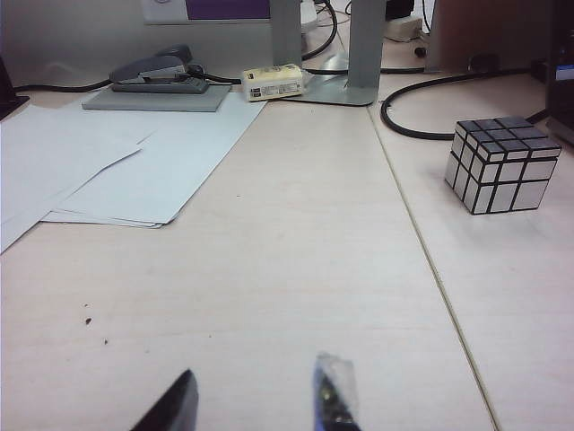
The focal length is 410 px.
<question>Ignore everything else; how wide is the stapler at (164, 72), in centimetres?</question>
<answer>About 5.4 cm, judging by the image.</answer>
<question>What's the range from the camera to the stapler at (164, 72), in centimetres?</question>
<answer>56.1 cm, roughly.</answer>
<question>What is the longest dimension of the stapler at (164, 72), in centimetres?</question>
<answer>It's 11.9 cm long.</answer>
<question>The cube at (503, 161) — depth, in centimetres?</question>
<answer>30.5 cm or so.</answer>
